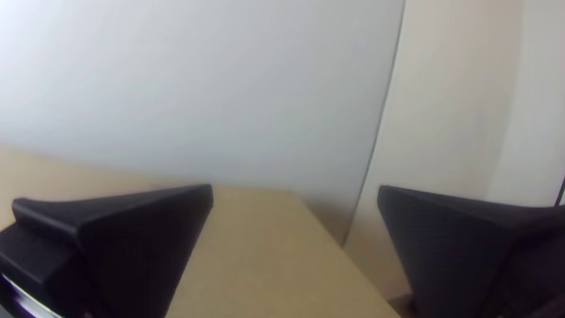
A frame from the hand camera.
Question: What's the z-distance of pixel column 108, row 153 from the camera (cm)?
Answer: 56.8

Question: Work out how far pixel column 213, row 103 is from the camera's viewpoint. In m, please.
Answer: 0.621

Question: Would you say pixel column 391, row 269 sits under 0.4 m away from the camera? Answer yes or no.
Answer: No

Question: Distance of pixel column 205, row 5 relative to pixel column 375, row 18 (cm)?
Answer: 49.2

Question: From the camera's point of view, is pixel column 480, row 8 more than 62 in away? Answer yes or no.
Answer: No

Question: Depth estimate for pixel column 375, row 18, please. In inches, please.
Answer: 27.0

